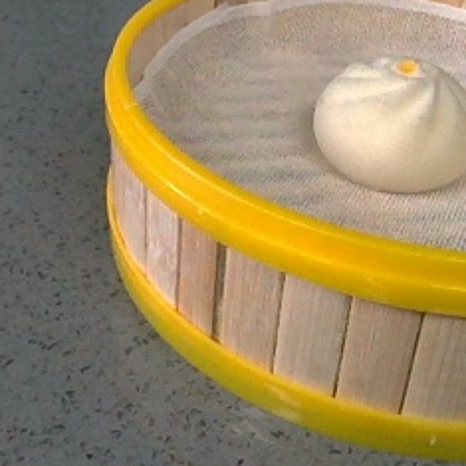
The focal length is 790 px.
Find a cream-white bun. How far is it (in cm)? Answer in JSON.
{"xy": [397, 125], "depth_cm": 25.7}
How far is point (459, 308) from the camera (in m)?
0.18
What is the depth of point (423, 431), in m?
0.20
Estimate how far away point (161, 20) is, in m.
0.30
